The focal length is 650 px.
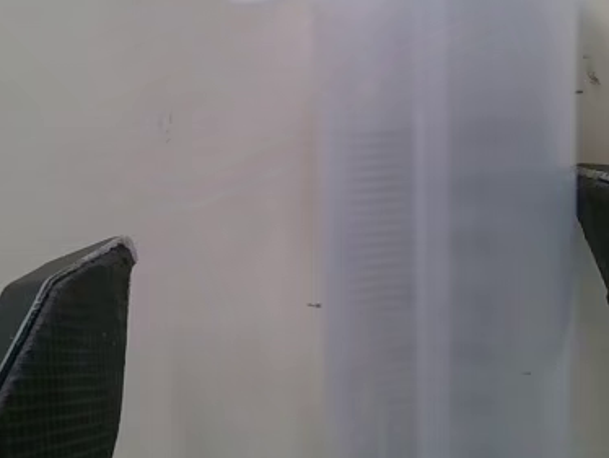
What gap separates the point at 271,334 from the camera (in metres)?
0.122

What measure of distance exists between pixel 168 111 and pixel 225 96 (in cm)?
1.2

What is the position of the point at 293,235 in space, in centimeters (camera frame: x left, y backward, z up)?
(0.2, -12.1, -0.1)

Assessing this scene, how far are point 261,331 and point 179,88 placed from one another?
0.162 ft

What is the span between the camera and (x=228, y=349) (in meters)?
0.122

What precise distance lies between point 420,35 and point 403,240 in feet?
0.087

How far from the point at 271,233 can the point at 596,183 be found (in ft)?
0.189

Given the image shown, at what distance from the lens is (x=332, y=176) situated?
0.090m

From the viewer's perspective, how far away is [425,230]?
0.275ft

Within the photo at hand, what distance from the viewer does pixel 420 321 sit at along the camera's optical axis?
0.282ft

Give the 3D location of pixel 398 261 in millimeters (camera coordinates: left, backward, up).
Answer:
(-12, -86, -4)

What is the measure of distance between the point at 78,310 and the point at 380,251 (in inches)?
1.57

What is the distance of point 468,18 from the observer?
0.260ft

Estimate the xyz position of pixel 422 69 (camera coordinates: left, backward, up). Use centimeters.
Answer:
(-1.5, -8.1, 2.0)

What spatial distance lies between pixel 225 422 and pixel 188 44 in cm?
7.2

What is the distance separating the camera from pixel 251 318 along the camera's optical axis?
0.401 ft

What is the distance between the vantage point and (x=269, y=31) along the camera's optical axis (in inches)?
4.66

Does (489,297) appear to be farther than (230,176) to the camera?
No

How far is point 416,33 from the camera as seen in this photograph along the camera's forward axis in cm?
8.0

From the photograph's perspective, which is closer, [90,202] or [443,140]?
[443,140]

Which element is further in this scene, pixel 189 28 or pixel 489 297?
pixel 189 28
